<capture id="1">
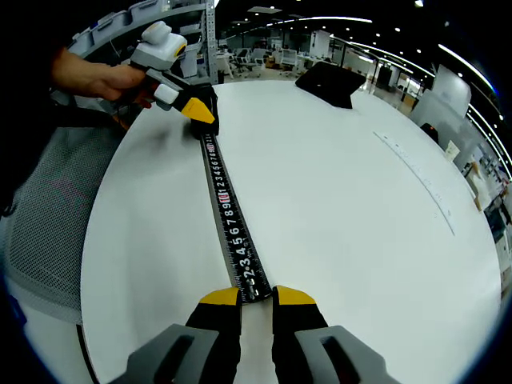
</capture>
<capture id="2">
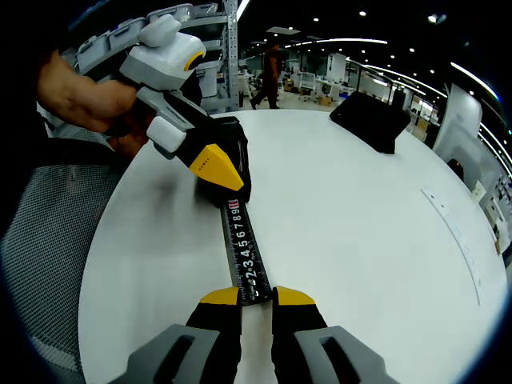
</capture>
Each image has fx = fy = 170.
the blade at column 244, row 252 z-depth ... 13.5 cm
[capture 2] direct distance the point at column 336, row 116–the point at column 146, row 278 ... 58.4 cm
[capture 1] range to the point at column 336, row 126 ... 29.4 cm
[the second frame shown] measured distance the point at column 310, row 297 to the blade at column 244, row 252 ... 6.6 cm
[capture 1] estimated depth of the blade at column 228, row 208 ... 16.0 cm
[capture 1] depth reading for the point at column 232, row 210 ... 16.0 cm
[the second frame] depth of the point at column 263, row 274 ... 11.9 cm
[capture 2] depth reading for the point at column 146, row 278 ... 12.6 cm
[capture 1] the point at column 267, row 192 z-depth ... 18.5 cm
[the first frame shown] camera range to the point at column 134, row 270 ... 12.6 cm
